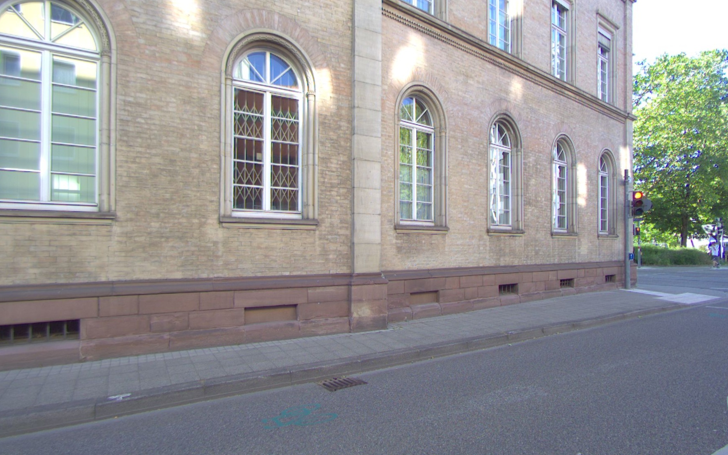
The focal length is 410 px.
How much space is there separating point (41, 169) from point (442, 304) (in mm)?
7088

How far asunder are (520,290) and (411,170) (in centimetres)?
453

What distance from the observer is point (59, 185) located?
5519 mm

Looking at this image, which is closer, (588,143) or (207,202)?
(207,202)

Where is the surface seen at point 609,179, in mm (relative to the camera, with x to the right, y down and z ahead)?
(8604, -1609, 14445)

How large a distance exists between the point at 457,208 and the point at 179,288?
19.7ft

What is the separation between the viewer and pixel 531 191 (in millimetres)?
11090

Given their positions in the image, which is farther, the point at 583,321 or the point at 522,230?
the point at 522,230

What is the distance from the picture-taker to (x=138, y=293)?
531cm

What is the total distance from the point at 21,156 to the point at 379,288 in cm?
547

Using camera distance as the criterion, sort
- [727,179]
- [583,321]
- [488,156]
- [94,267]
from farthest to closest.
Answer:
[727,179], [488,156], [583,321], [94,267]

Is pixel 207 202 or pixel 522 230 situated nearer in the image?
pixel 207 202

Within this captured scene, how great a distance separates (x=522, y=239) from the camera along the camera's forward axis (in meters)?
10.7

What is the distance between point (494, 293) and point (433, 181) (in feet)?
10.2

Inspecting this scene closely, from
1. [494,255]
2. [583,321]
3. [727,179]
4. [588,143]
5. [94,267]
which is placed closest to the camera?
[94,267]

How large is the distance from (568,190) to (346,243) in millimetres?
8759

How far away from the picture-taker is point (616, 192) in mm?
14576

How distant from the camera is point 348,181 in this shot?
22.8 ft

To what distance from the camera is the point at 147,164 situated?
5481 mm

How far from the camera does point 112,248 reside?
5.22 meters

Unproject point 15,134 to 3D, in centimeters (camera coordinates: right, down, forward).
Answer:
(-430, -110, 493)

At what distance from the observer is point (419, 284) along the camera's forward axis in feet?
26.9

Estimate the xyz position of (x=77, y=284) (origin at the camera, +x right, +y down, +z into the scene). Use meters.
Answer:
(-3.63, 0.69, 5.05)
